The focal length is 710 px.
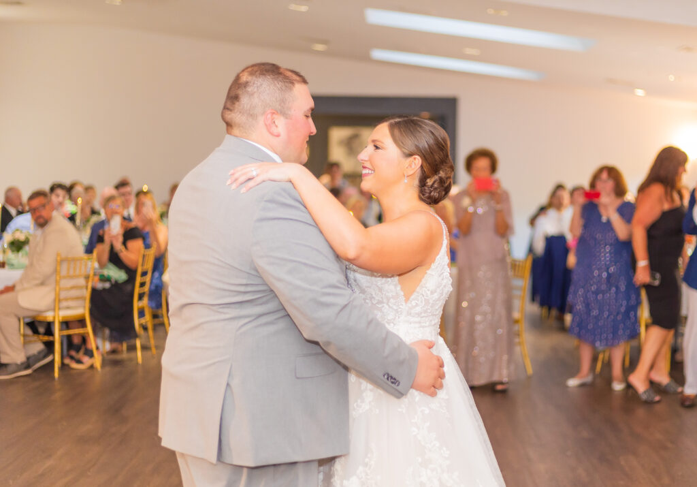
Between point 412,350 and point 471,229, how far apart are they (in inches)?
142

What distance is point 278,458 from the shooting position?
162 cm

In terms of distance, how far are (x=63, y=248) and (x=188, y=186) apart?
4415mm

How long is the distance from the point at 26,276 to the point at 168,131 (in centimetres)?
658

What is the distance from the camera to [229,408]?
63.6 inches

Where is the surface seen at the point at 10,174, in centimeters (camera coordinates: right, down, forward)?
(-447, -91, 941)

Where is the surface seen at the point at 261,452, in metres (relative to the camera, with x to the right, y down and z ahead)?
(-0.20, 0.47, 1.60)

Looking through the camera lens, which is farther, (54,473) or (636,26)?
(636,26)

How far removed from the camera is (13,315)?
555 cm

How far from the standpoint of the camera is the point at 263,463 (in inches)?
63.0

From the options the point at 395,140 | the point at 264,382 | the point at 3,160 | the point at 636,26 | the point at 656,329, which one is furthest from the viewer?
the point at 3,160

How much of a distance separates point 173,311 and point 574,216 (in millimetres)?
4779

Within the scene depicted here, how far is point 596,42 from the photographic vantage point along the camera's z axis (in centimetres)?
743

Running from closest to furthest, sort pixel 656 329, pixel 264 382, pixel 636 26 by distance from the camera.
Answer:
pixel 264 382 < pixel 656 329 < pixel 636 26

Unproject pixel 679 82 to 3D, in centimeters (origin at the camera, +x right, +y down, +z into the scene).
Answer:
(430, -209, 923)

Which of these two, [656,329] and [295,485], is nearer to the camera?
[295,485]

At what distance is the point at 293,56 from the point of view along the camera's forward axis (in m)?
12.0

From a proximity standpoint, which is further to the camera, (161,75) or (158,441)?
(161,75)

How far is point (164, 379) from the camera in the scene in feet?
5.85

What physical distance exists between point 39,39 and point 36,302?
640cm

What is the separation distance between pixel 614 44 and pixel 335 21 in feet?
10.8

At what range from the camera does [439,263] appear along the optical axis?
81.7 inches

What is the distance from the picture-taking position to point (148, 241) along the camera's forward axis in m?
6.98
